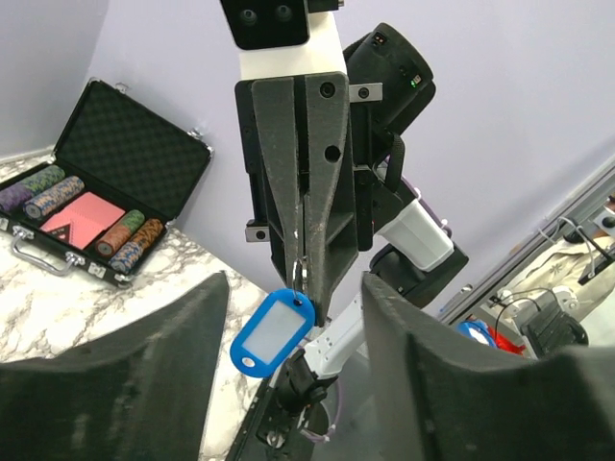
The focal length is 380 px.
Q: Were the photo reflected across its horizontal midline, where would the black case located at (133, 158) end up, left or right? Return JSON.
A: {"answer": "left"}
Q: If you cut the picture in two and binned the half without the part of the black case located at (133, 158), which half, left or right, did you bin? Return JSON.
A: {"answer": "right"}
